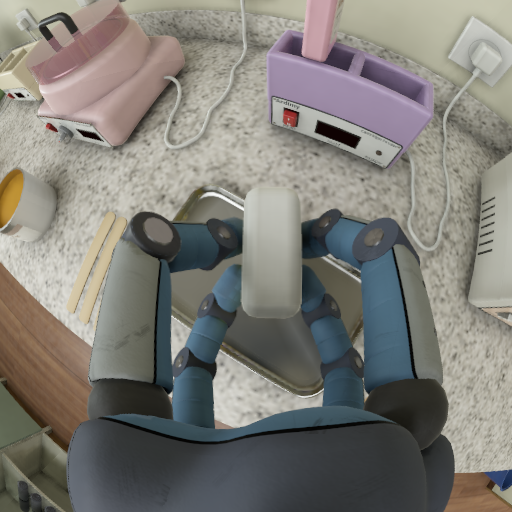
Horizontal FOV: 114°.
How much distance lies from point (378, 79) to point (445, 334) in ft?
1.026

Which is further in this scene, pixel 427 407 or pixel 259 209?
pixel 259 209

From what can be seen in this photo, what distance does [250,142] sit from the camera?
30.9 centimetres

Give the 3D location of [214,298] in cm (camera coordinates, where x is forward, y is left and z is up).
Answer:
(13.3, 2.2, -2.2)

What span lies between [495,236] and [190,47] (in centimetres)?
57.8

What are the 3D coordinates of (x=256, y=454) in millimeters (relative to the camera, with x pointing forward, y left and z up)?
(24, 0, -24)

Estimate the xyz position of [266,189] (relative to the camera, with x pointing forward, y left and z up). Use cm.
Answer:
(9.4, -0.4, 2.5)

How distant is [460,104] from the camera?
10.50 inches

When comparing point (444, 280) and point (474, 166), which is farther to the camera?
point (474, 166)

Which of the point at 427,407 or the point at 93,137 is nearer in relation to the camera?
the point at 427,407

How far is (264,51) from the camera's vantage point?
34.5cm

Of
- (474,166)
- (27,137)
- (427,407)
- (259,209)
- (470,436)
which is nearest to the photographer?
(427,407)

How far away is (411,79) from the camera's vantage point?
0.607ft

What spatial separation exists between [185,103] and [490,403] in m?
0.657

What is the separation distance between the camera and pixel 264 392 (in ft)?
0.838

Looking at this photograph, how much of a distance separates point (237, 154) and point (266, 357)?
24.4cm

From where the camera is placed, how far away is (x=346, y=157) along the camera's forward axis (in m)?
0.300

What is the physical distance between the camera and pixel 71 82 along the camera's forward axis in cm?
21.2

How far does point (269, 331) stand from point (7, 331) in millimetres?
2031

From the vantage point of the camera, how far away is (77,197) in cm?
31.1

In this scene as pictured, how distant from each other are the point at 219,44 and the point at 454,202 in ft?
1.555

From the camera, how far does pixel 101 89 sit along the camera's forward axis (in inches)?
9.57

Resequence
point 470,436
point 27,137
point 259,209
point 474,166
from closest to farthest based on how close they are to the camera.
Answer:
point 259,209
point 470,436
point 474,166
point 27,137
